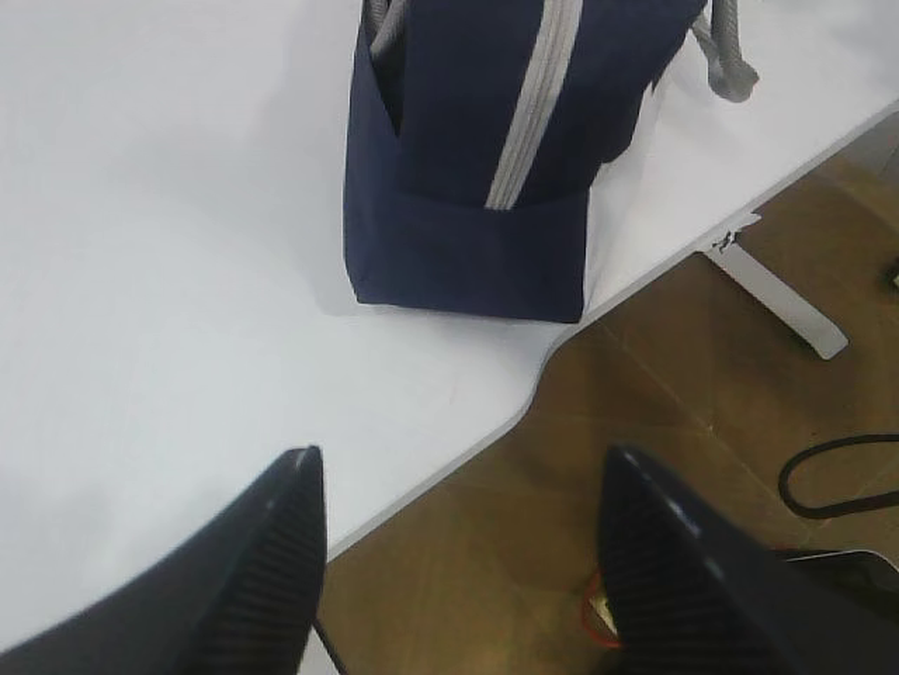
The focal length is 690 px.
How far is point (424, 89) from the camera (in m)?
0.295
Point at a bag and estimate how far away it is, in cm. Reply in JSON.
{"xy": [492, 106], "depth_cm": 29.3}
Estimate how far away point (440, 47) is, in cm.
28.3
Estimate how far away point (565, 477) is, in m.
1.152
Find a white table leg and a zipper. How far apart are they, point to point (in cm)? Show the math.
White table leg: at (816, 329), depth ≈ 123.1 cm
Zipper: at (551, 56), depth ≈ 28.0 cm
Gap across the image ≈ 62.1 cm
Depth gap = 123.1 - 28.0 = 95.1 cm
Straight-line distance = √(gap across the image² + depth gap²) = √(62.1² + 95.1²) = 113.6 cm
